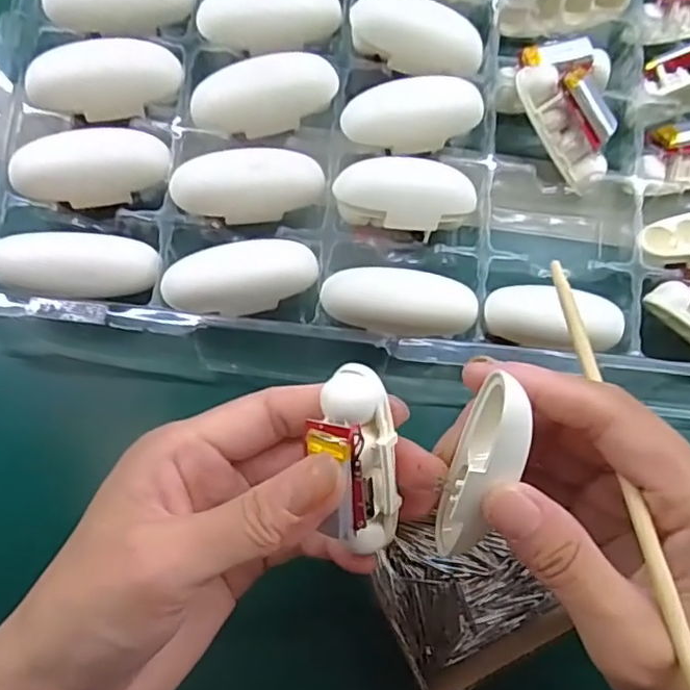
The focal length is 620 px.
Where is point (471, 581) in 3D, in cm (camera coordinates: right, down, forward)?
(5.8, 10.9, 27.2)

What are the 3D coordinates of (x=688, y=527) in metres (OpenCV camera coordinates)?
(0.098, 0.052, 0.171)

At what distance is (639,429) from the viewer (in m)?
0.179

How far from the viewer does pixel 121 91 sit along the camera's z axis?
30.5 centimetres

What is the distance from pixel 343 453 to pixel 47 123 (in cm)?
22.6

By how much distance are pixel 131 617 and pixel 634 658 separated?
13.8cm

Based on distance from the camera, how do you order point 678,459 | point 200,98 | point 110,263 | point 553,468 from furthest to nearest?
1. point 200,98
2. point 110,263
3. point 553,468
4. point 678,459

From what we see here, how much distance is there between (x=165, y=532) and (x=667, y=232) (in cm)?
26.6

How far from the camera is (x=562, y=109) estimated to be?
308 mm

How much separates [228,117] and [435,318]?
5.26 inches

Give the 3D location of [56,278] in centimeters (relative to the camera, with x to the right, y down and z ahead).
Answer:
(-12.2, -2.6, 27.1)

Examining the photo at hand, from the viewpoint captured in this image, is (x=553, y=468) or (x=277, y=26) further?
(x=277, y=26)

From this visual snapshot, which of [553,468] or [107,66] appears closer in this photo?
[553,468]

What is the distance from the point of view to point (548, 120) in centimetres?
31.2

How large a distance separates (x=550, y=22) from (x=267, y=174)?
0.175m

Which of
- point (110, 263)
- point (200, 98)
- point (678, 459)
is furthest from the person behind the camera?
point (200, 98)

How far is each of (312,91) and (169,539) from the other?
22.1cm

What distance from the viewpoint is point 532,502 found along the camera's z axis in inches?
6.92

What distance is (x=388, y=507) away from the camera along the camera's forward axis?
0.192m

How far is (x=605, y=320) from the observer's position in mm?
293

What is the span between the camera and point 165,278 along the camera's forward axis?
0.902ft

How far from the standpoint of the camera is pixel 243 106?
0.304 meters

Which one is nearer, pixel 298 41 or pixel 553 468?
pixel 553 468
